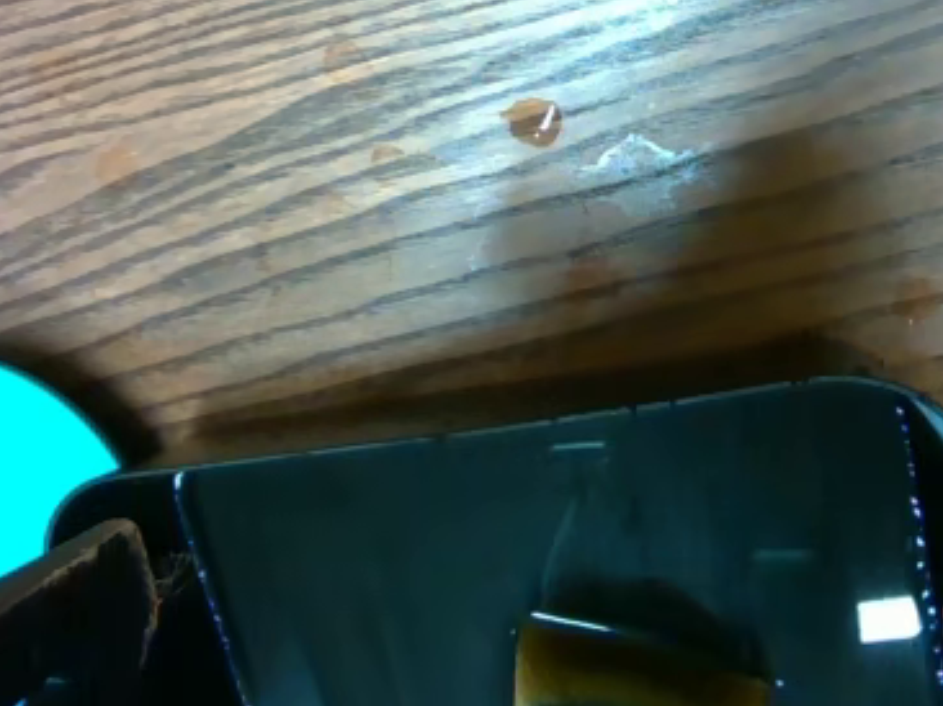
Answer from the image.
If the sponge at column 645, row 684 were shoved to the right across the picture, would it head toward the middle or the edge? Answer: The edge
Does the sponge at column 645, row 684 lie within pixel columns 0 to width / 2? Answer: No
